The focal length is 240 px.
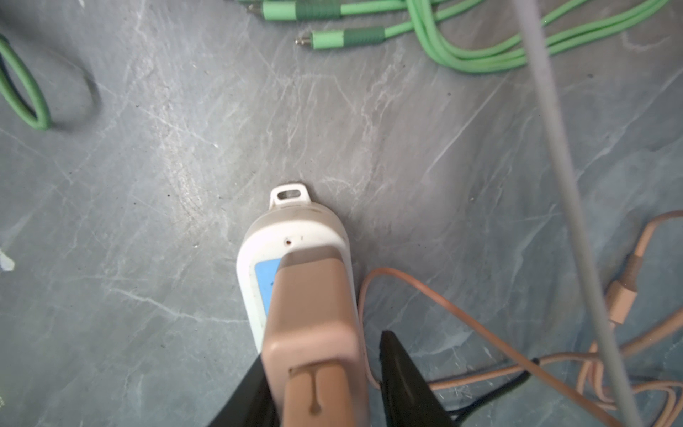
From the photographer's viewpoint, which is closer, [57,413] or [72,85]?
[72,85]

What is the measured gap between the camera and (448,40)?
112mm

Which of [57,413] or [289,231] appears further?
[57,413]

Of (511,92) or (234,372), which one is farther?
(234,372)

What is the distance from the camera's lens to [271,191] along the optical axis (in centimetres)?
12.5

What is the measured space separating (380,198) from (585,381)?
0.200m

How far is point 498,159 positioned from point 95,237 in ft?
0.713

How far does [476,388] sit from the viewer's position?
172 mm

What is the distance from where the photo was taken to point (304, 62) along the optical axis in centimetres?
11.0

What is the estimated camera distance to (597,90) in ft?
0.402

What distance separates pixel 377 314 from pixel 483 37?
14.8cm

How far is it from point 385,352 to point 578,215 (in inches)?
5.65

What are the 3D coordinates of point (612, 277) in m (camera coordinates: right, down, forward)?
(0.180, 0.042, 0.154)

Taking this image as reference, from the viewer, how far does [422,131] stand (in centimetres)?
12.2

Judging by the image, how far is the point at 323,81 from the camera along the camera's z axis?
0.113 m

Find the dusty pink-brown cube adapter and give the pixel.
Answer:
(313,314)

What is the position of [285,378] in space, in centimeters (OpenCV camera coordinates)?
(-1.3, 4.2, 6.3)

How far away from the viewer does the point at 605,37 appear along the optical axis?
11.6 centimetres
